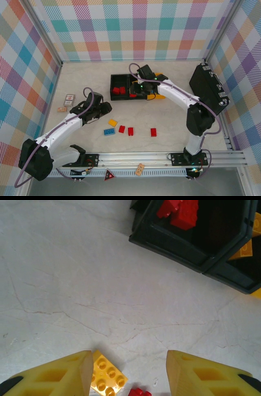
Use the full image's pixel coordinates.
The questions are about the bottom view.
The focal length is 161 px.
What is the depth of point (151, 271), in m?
0.222
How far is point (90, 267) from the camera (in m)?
0.185
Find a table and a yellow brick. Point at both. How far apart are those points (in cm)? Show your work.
Table: pixel (81, 281), depth ≈ 18.1 cm
Yellow brick: pixel (107, 378), depth ≈ 17.4 cm
Difference in the image plane ≈ 11.0 cm
Depth difference = 18.1 − 17.4 = 0.7 cm
Distance = √(difference in the image plane² + depth difference²) = √(11.0² + 0.7²) = 11.0 cm
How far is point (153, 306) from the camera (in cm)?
22.5
